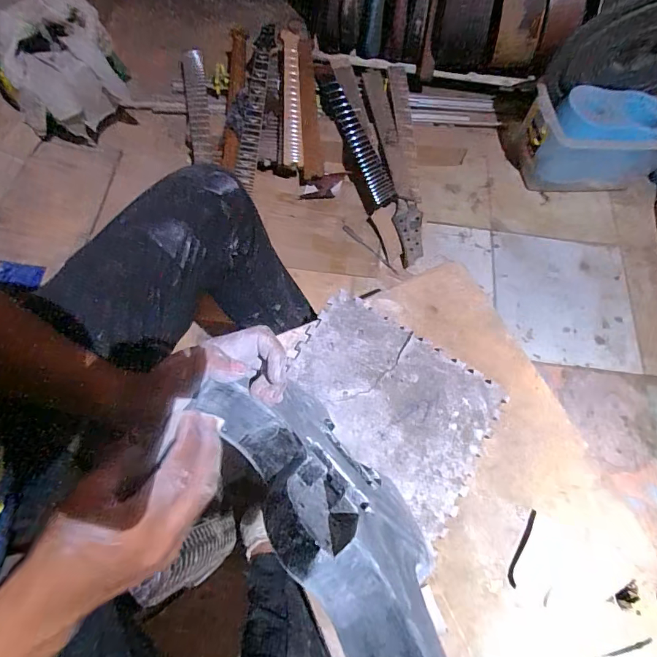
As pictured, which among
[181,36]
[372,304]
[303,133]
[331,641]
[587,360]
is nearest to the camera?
[331,641]

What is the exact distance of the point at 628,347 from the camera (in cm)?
105.9

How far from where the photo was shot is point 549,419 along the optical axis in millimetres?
601

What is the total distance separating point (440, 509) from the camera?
54.8 cm

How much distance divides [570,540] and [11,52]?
1.533 meters

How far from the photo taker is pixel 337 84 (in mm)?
1172

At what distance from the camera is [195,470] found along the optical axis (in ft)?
0.925

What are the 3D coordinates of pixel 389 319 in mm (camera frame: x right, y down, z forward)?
(99, -18, 632)

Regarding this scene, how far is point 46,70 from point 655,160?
1.643 m

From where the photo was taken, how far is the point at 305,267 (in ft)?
3.604

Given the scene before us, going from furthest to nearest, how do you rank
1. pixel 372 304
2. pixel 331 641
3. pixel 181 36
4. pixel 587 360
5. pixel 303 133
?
pixel 181 36, pixel 303 133, pixel 587 360, pixel 372 304, pixel 331 641

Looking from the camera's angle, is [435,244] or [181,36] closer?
[435,244]

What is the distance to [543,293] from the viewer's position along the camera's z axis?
1.074 m

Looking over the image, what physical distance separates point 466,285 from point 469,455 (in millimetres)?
277

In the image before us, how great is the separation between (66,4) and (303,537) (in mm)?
1332

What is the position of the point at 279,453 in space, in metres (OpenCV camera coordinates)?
(-0.040, 0.102, 0.338)

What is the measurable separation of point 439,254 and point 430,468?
28.17 inches

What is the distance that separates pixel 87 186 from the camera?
119.8 centimetres

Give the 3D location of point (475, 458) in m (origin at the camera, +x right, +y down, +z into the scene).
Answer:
(0.210, 0.181, 0.572)

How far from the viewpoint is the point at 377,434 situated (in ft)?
1.888

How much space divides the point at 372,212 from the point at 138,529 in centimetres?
100.9

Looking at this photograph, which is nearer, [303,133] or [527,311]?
[527,311]

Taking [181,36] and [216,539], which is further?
[181,36]
